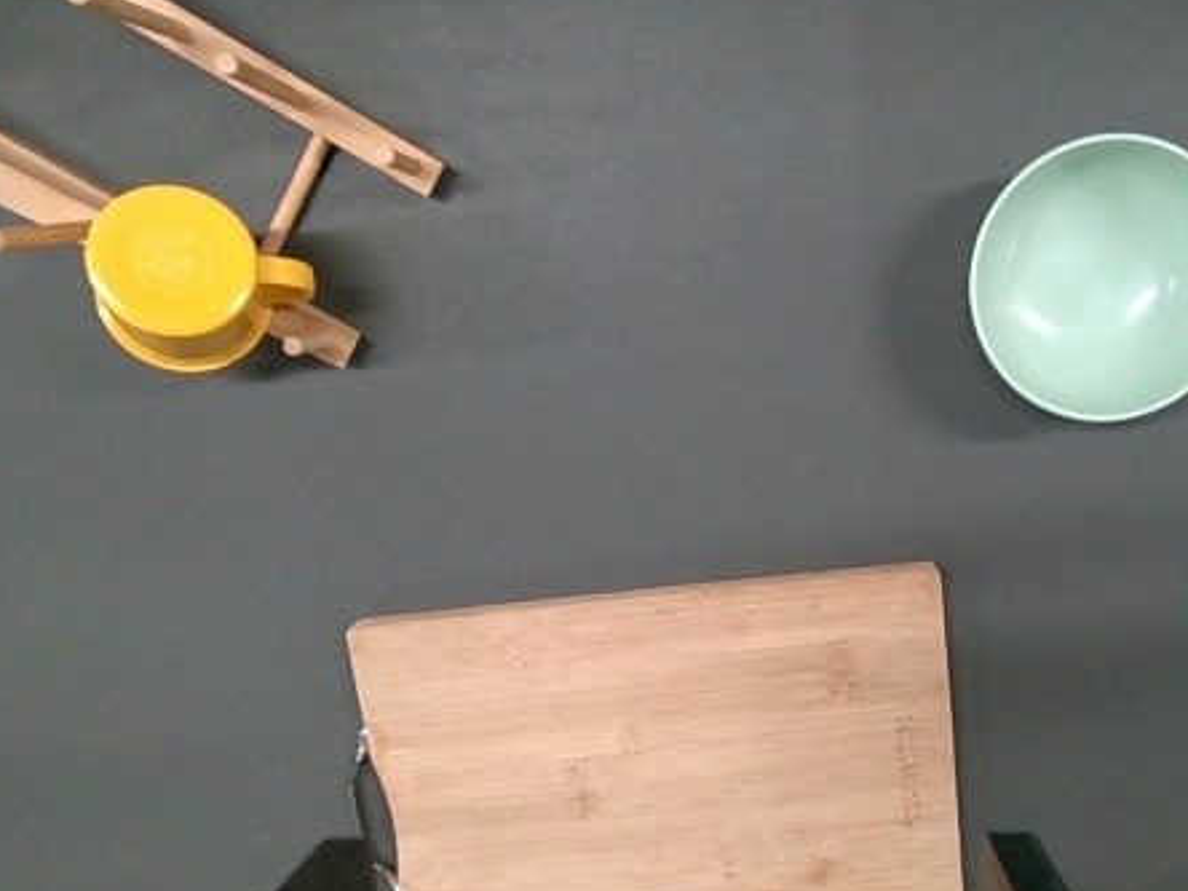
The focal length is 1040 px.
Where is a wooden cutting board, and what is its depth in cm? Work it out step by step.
Location: (678, 779)
Opposite edges: (391, 810), (951, 756)
Apparent size = √((951 - 391)² + (810 - 756)²) = 563 px
True size ≈ 32.3 cm
Distance = focal length × true size / apparent size = 1040 × 32.3 / 563 = 59.7 cm
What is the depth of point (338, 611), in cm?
58.7
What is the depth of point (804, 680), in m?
0.58
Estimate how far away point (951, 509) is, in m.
0.57
